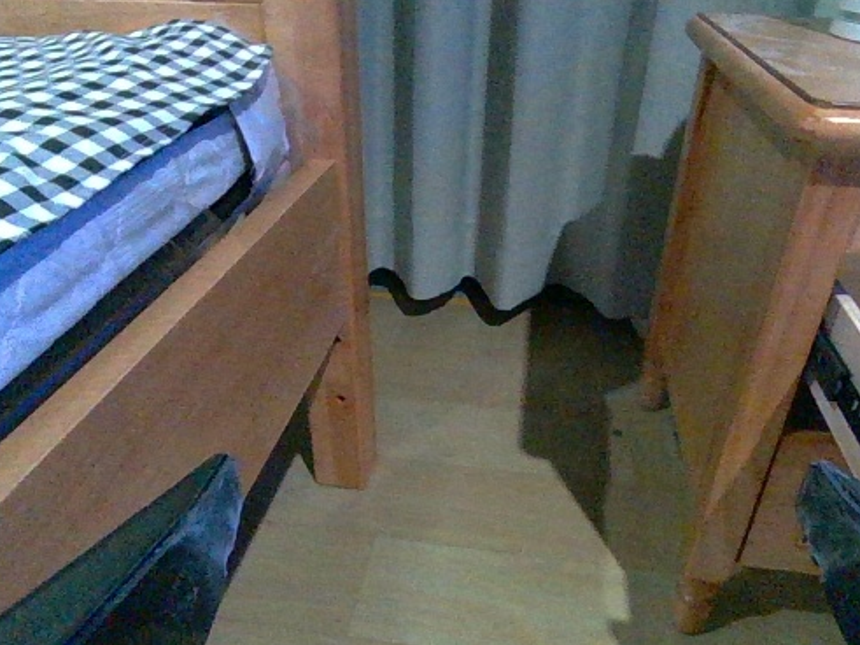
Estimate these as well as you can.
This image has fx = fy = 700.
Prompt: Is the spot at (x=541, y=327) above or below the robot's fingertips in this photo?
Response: above

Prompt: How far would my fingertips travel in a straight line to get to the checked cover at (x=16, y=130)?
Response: about 0.325 m

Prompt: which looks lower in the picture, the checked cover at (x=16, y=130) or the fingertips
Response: the fingertips

